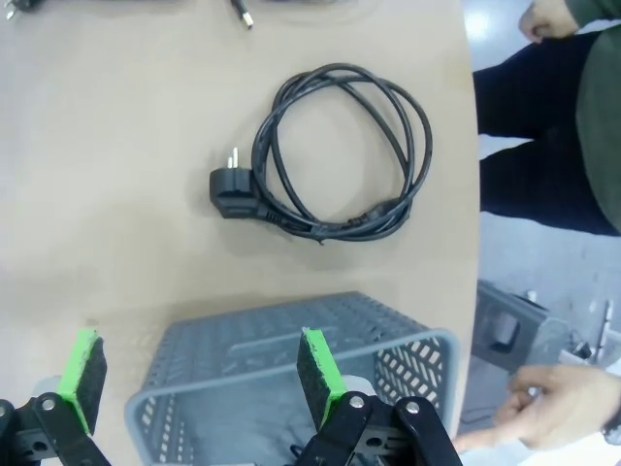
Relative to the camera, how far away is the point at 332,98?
293 millimetres

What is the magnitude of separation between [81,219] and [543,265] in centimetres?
168.1

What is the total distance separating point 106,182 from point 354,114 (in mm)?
227

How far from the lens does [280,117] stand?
0.916 ft

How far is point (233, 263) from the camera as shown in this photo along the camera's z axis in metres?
0.30

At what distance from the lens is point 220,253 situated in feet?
0.97

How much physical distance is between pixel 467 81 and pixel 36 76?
0.43 m

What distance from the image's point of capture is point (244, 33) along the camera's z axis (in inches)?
10.58

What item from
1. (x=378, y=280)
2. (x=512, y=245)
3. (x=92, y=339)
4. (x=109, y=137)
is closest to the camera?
(x=92, y=339)

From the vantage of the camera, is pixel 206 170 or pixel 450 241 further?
pixel 450 241

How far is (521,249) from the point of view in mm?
1316

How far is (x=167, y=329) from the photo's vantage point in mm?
284

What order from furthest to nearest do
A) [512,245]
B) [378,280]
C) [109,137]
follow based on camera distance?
[512,245] → [378,280] → [109,137]

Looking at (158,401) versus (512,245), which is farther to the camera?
(512,245)

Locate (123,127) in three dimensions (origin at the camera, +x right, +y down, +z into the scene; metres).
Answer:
(-0.160, -0.096, 0.262)

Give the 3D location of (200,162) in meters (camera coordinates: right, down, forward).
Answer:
(-0.092, -0.064, 0.280)

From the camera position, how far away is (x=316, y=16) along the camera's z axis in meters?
0.28

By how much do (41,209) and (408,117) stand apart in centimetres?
35.4

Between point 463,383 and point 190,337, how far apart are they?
1.083 ft

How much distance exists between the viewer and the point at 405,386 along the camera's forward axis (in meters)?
0.29

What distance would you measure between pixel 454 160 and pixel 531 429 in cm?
26.3

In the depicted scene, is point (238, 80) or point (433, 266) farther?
point (433, 266)

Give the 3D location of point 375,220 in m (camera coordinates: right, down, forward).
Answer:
(0.054, -0.016, 0.290)
